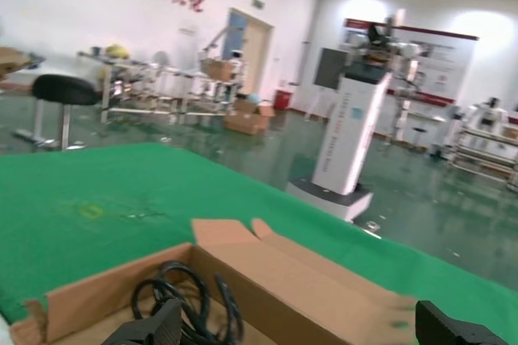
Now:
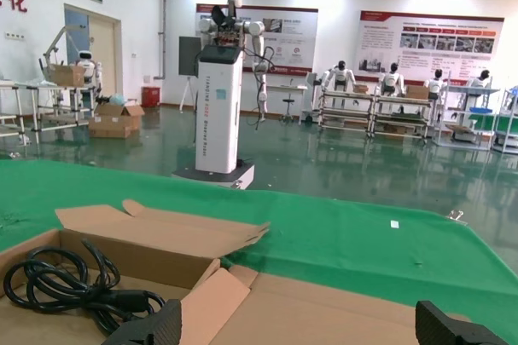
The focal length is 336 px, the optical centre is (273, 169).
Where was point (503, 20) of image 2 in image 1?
out of view
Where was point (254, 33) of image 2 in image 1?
[407, 56]
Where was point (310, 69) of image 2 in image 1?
[452, 100]
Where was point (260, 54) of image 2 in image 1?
[408, 79]
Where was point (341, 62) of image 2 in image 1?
[494, 99]
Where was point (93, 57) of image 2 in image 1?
[243, 57]
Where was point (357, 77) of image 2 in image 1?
[509, 119]
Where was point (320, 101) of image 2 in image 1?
[456, 138]
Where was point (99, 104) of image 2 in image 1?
[238, 99]
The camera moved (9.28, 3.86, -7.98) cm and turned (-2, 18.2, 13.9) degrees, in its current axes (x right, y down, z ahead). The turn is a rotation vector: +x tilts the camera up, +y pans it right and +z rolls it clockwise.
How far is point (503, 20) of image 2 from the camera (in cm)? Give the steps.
In image 1: out of view, so can't triangulate
Depth ≈ 572.3 cm
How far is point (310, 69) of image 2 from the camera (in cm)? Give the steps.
In image 1: (452, 100)
Lens distortion: small
With the camera's turn undone = (452, 100) rotated by (2, -18.2, -13.9) degrees = (313, 70)
Disparity in x = 313 − 310 = 3 px, too small to triangulate
Depth ≈ 651.4 cm
